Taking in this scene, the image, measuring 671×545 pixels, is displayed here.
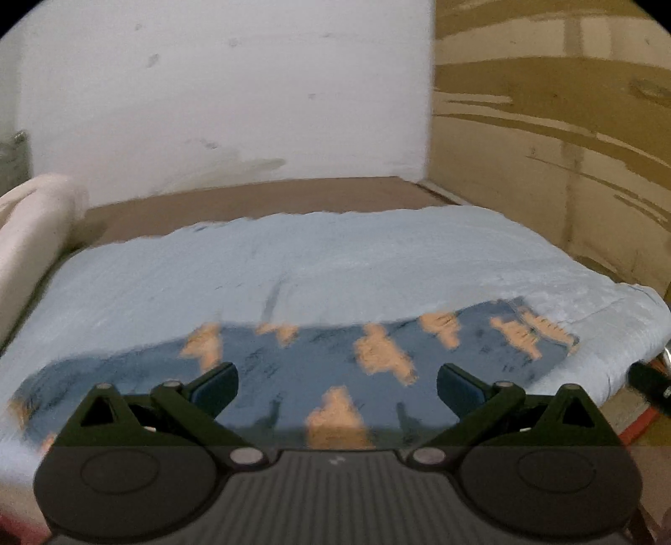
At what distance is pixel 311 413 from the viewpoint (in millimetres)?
258

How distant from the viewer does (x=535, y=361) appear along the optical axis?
0.971 feet

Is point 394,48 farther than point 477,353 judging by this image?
Yes

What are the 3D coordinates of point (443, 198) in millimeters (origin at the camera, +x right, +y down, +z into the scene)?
(434, -392, 1224)

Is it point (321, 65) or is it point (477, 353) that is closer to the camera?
point (477, 353)

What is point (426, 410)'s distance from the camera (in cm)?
25.9

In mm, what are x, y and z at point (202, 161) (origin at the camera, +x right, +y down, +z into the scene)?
(-652, -622, 1286)

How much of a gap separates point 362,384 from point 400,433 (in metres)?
0.067

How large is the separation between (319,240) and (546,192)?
72.0cm

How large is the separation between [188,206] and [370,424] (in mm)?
1111

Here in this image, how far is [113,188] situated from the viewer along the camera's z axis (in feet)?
4.002

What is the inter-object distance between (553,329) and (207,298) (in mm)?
497

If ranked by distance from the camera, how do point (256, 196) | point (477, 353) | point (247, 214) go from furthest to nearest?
point (256, 196)
point (247, 214)
point (477, 353)

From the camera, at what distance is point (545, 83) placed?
63.3 centimetres

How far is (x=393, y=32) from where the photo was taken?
1114 millimetres

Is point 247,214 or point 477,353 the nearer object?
point 477,353

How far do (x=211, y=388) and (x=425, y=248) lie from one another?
1.744 ft

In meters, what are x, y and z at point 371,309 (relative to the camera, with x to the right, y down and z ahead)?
(0.041, 0.023, 0.413)

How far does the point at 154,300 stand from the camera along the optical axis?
433 mm

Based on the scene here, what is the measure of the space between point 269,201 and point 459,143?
0.844 m

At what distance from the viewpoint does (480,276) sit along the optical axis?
19.69 inches

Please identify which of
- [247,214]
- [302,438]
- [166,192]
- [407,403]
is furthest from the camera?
[166,192]

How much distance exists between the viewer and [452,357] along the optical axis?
1.040 feet
